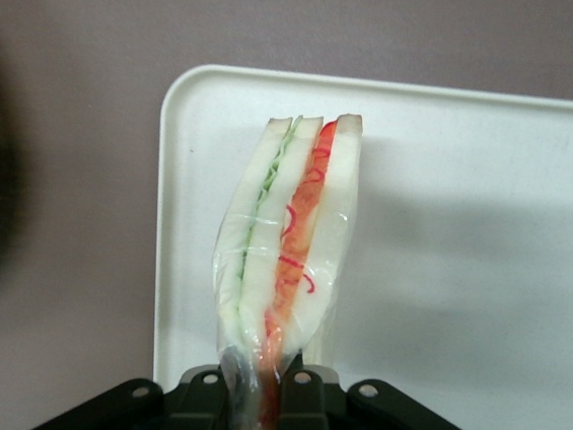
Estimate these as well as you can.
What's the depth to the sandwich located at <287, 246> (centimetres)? 14.8
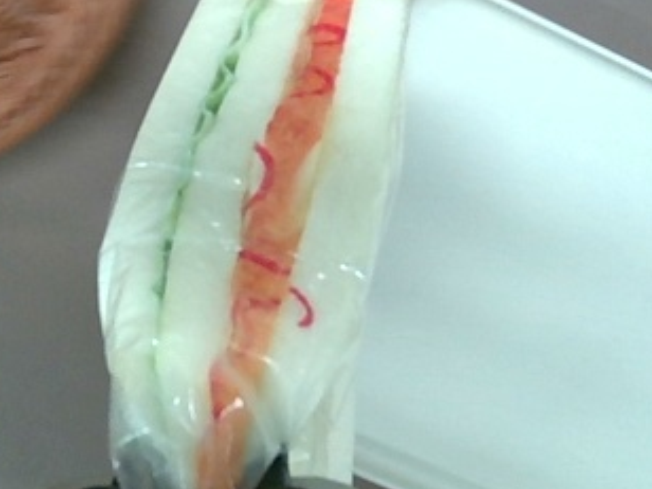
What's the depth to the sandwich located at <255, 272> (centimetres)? 14.4
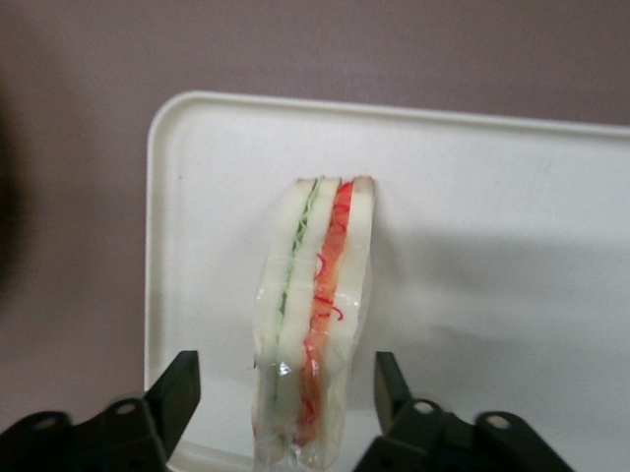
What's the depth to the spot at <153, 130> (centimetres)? 23.6
